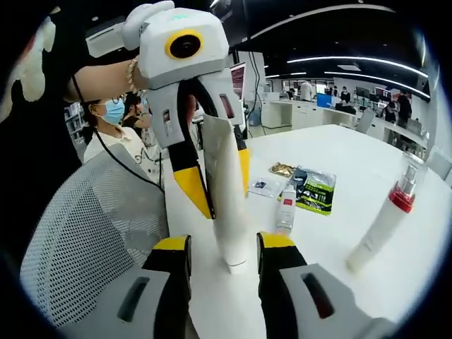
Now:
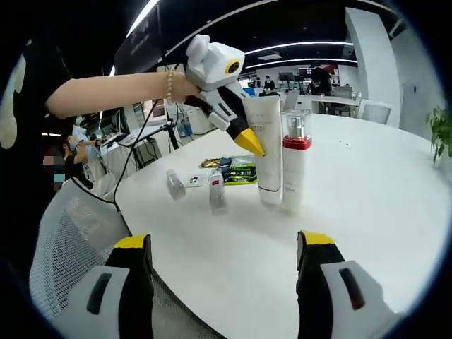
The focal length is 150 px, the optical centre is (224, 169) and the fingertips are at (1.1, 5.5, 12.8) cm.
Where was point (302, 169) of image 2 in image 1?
[391, 232]
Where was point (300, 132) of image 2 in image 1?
[410, 188]
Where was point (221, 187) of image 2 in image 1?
[293, 210]
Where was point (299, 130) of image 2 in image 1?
[412, 186]
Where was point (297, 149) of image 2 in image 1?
[402, 209]
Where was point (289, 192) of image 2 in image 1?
[365, 249]
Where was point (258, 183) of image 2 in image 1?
[331, 218]
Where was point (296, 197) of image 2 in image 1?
[367, 256]
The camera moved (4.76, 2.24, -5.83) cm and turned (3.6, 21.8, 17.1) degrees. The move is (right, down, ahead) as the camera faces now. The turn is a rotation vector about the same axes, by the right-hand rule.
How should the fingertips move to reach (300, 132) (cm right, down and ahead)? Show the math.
In image 1: (410, 188)
Lens distortion: too large to triangulate
Depth by eye ≈ 17.1 cm
Right of the camera ≈ 9.9 cm
Down from the camera ≈ -4.8 cm
Offset = (right, down, depth) - fingertips = (9.9, -4.8, 17.1) - (1.1, 5.5, 12.8) = (8.8, -10.3, 4.3) cm
Is that point where the fingertips would close? no
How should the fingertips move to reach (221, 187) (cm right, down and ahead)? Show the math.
In image 1: (293, 210)
Lens distortion: too large to triangulate
Depth by eye ≈ 30.8 cm
Right of the camera = (x - centre x) · depth / focal length = (221 - 224) · 30.8 / 150 = -0.6 cm
Down from the camera = (y - centre y) · depth / focal length = (187 - 169) · 30.8 / 150 = 3.7 cm
Offset = (right, down, depth) - fingertips = (-0.6, 3.7, 30.8) - (1.1, 5.5, 12.8) = (-1.7, -1.8, 18.0) cm
Is that point where the fingertips would close? no
